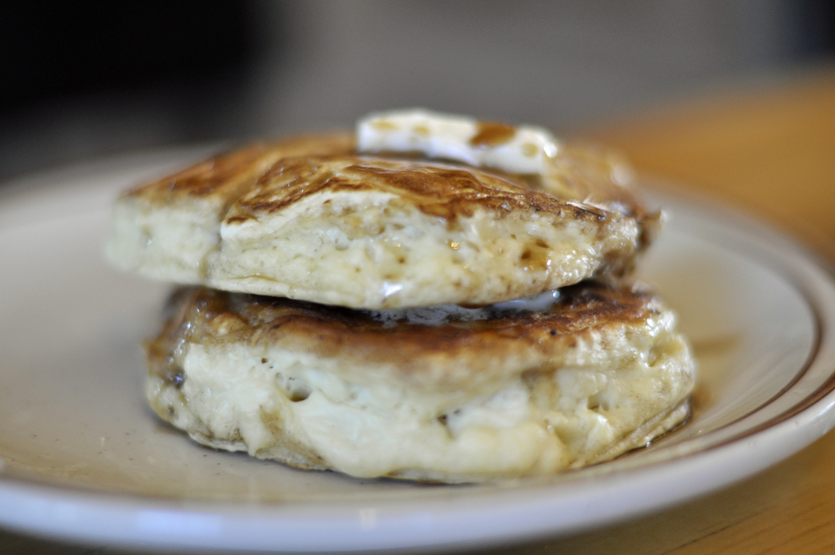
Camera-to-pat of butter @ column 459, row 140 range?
21.2cm.
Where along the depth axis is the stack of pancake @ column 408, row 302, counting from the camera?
Close to 17.5cm.
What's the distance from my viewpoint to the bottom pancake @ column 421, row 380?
17.5cm or so.
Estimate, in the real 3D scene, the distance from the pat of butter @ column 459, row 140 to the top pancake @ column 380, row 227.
Looks like 3.9cm.
